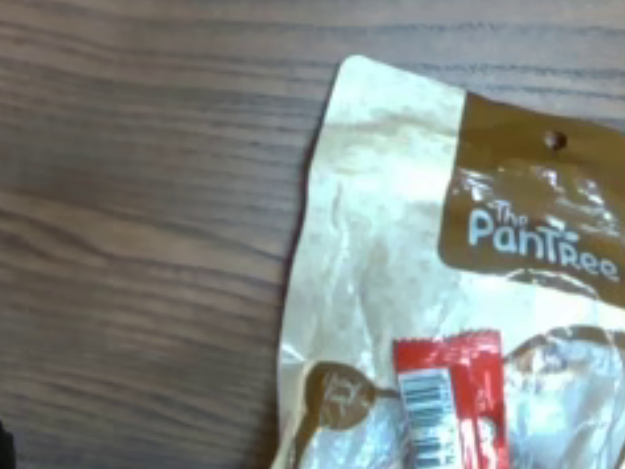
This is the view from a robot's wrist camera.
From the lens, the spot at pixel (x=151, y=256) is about 29 centimetres away.
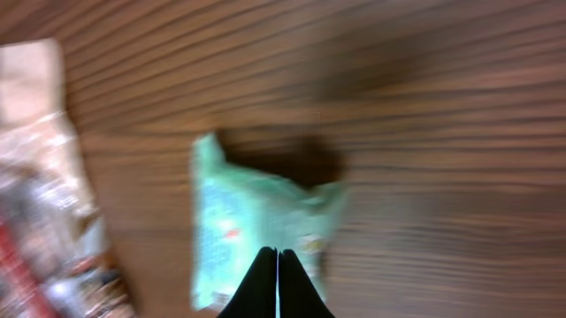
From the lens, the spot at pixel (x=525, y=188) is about 13 centimetres away.
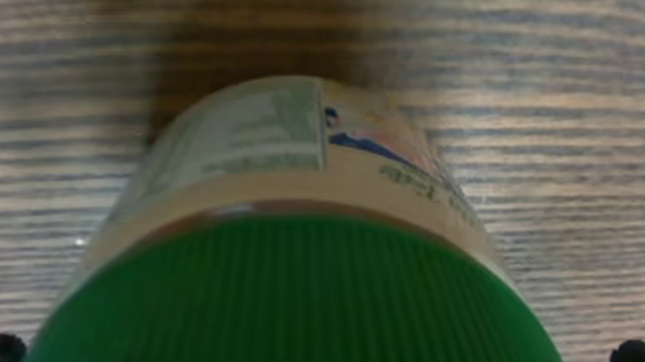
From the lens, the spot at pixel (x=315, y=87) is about 10 centimetres away.
